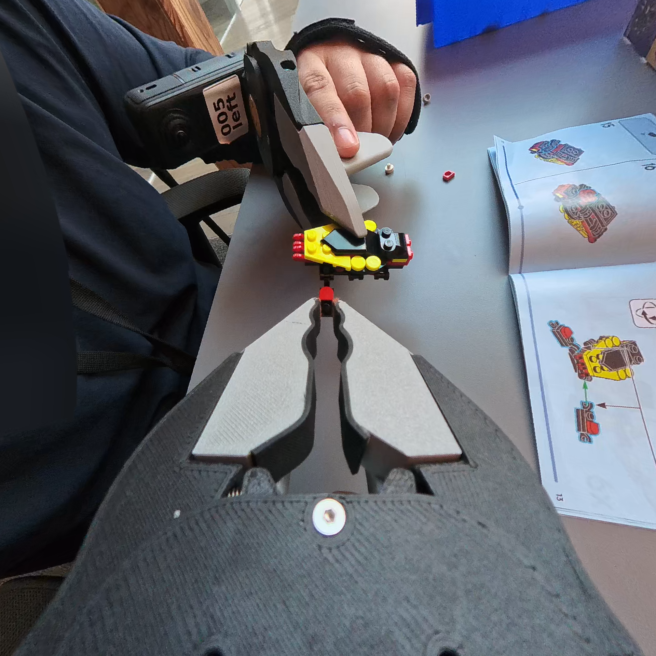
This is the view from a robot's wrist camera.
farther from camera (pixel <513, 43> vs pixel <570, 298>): Pixel <513, 43>.
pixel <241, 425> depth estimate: 0.071 metres.
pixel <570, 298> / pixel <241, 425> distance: 0.193 metres.
